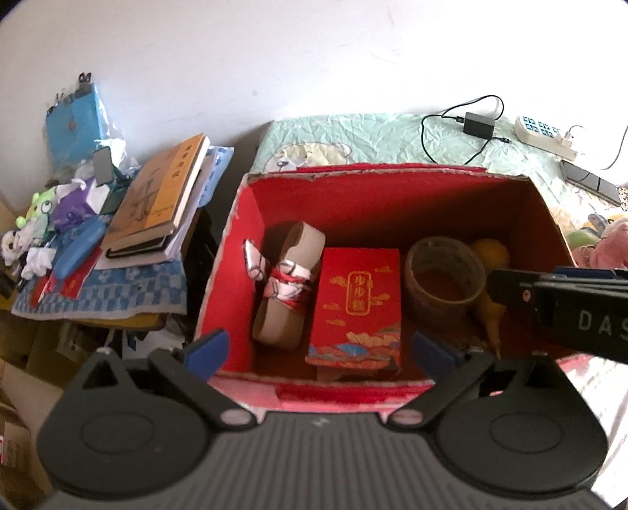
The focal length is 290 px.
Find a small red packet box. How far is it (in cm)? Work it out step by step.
Pixel: (356, 326)
Edge pixels: (314, 309), (400, 311)
Apparent size = √((400 - 314)² + (311 - 309)²) = 86 px
Physical size ≈ 7.8 cm
Distance = focal length × physical size / apparent size = 290 × 7.8 / 86 = 26.3 cm
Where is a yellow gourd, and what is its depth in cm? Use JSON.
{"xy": [491, 252], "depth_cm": 27.0}
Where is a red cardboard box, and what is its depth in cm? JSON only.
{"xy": [363, 206], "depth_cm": 28.3}
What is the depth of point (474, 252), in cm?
26.8
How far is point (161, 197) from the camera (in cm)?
41.6
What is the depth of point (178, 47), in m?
0.433
